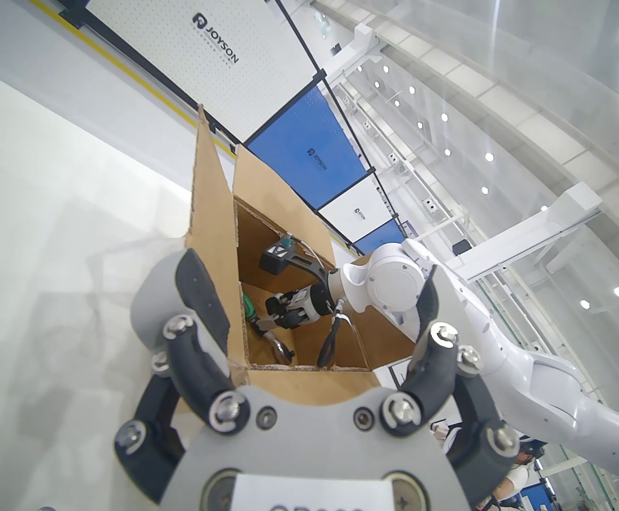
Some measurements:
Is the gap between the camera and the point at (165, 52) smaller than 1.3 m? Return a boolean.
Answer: False
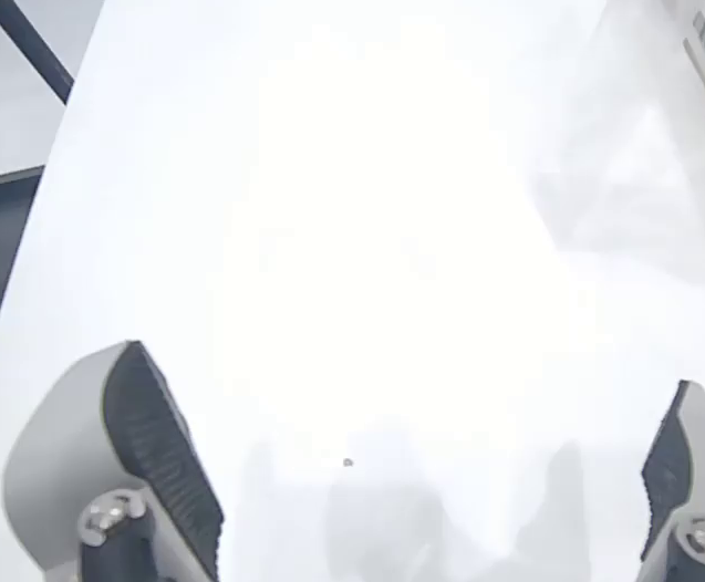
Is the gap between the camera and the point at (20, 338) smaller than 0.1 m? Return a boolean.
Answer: False
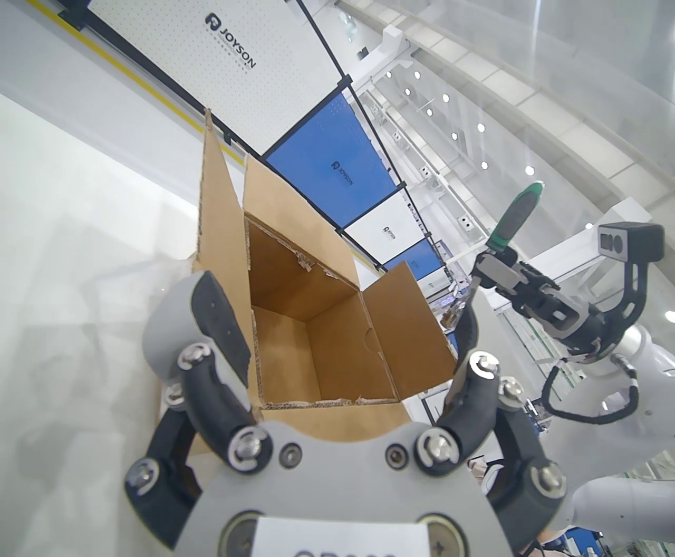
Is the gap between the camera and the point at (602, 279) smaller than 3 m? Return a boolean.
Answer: False
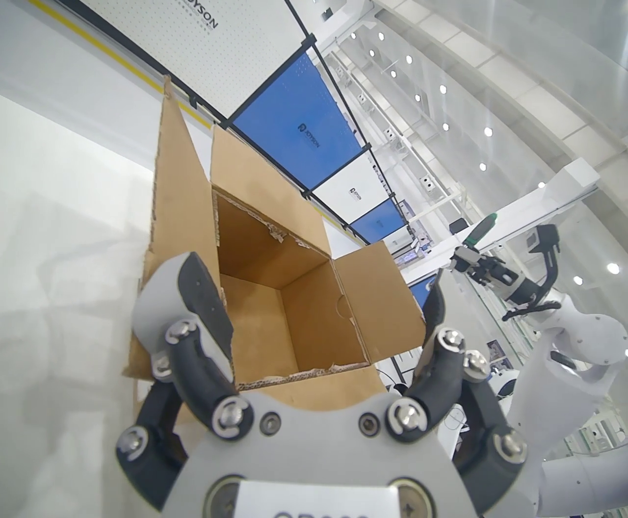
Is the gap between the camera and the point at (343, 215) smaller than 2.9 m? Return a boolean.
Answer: False
